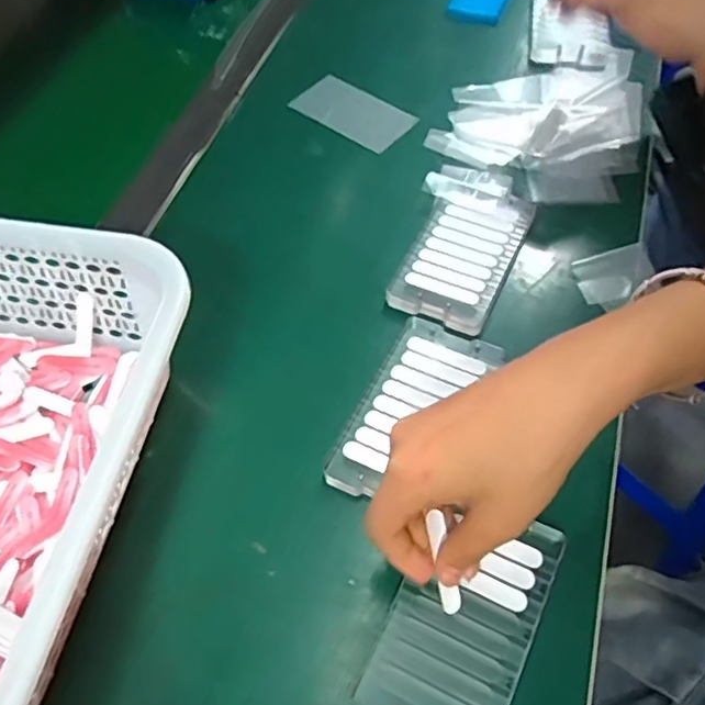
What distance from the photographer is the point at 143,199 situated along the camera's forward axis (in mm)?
531

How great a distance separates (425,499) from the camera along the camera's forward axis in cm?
27.0

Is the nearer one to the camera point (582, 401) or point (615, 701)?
point (582, 401)

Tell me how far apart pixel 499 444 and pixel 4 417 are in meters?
0.29

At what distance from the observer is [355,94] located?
1.888ft

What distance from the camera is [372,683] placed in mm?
298

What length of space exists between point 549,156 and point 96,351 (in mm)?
366

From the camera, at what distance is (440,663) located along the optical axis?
30.1cm

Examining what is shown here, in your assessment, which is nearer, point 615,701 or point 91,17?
point 615,701

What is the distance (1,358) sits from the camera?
0.41 meters

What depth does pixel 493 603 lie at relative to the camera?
0.32 meters

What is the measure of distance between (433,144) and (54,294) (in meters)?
0.30

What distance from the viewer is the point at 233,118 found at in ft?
1.81

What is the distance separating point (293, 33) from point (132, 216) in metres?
0.24

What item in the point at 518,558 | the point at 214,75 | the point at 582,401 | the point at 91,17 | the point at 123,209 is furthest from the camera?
the point at 91,17

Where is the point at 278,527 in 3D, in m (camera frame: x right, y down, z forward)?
(-0.042, 0.101, 0.369)

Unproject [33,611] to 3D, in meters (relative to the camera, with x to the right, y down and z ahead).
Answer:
(-0.130, 0.105, 0.262)

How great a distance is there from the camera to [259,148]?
1.760ft

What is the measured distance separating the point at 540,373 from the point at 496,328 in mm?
149

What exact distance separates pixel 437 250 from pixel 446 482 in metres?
0.22

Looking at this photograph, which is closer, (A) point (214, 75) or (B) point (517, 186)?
(B) point (517, 186)

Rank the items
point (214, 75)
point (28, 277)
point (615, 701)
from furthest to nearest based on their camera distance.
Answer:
point (214, 75)
point (615, 701)
point (28, 277)

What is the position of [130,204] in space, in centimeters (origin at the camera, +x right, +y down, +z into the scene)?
(-17.9, -11.9, 53.2)
